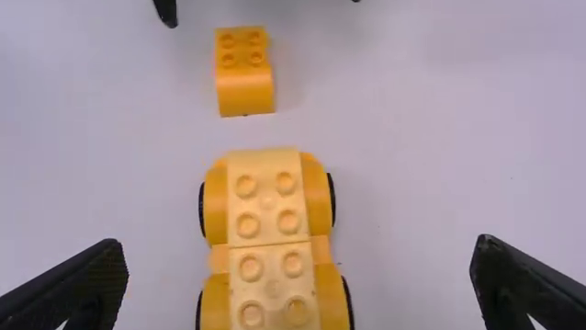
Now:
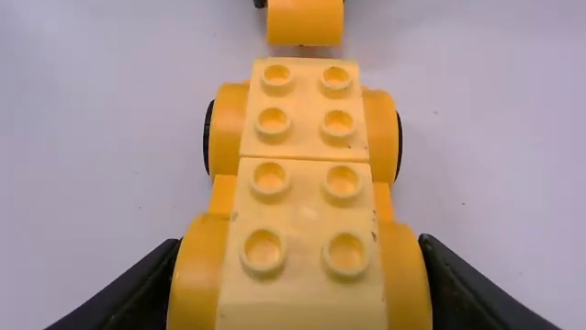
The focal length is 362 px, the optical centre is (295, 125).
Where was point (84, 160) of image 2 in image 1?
[114, 209]
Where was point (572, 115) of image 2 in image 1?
[476, 147]
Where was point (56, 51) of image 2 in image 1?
[72, 109]
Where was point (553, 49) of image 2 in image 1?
[474, 82]
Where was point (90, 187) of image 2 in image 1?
[122, 231]
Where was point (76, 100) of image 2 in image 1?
[97, 157]
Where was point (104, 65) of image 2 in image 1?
[113, 122]
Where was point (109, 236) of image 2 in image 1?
[142, 268]
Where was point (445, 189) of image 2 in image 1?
[373, 217]
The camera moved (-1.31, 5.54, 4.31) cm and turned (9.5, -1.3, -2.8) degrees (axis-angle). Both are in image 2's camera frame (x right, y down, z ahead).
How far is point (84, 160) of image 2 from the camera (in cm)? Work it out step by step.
In image 1: (114, 209)
Lens distortion: small
Corrected for the turn = (114, 209) rotated by (-9.5, 1.3, 2.8) degrees = (110, 265)
Parallax in y = 265 − 160 = 105 px
Pixels from centre = 265 − 125 = 140 px
Depth = (focal length × move down − pixels from centre × move ahead) / parallax = (362 × 5.54 − 140 × 4.31) / 105 = (2005.48 − 603.4) / 105 = 1402.08 / 105 = 13.4 cm
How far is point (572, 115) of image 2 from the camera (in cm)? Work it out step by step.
In image 1: (476, 147)
Lens distortion: small
Corrected for the turn = (476, 147) rotated by (-9.5, 1.3, 2.8) degrees = (489, 219)
Parallax in y = 219 − 115 = 104 px
Pixels from centre = 219 − 125 = 94 px
Depth = (focal length × move down − pixels from centre × move ahead) / parallax = (362 × 5.54 − 94 × 4.31) / 104 = (2005.48 − 405.14) / 104 = 1600.34 / 104 = 15.4 cm
